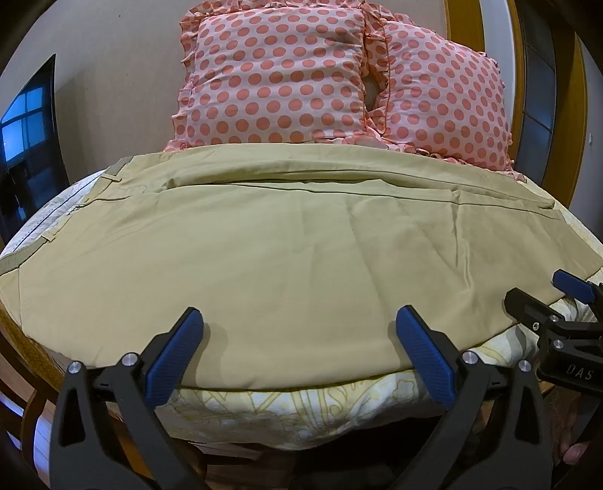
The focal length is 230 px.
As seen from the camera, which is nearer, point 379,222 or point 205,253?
point 205,253

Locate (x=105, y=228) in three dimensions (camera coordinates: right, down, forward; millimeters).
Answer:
(-218, -21, 190)

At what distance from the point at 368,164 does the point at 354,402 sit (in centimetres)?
33.2

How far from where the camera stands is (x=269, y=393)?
86 mm

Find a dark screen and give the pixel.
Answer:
[26, 143]

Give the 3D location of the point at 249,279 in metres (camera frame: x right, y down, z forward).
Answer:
(-0.031, 0.019, 0.137)

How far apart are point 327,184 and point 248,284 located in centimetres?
16.4

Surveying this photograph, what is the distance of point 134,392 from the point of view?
4.6 centimetres

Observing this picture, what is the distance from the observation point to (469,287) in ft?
0.415

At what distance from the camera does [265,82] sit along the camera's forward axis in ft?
1.304

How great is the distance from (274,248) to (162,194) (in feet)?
0.568

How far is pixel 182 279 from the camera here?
5.34 inches

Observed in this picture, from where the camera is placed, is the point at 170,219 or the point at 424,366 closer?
the point at 424,366

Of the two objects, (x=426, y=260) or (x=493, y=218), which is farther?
(x=493, y=218)

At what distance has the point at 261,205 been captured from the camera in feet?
0.697

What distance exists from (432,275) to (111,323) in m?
0.209

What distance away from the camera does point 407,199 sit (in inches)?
9.24

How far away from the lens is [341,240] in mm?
169
